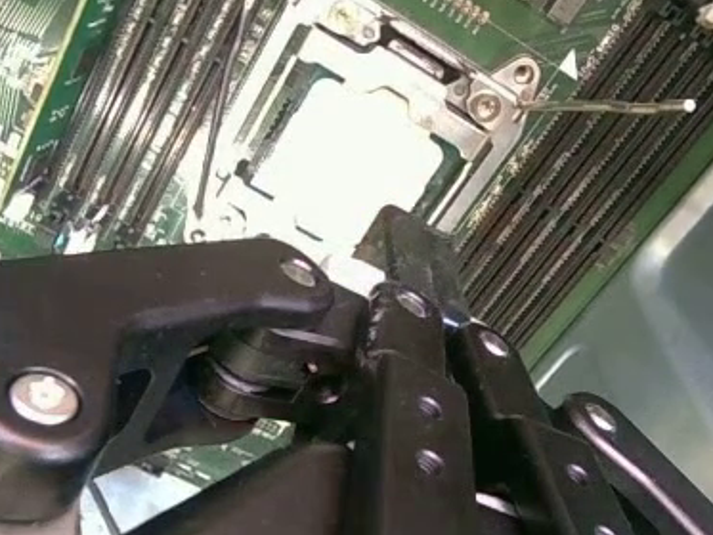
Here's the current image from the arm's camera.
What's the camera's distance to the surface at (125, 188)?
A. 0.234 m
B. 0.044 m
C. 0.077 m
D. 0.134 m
A
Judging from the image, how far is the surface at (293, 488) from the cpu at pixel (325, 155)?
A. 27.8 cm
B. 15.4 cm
B
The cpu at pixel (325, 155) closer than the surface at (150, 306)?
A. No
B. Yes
A
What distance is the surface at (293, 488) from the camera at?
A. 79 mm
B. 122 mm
A
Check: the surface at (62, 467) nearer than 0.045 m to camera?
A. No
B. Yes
A
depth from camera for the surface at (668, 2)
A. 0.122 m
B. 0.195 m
B
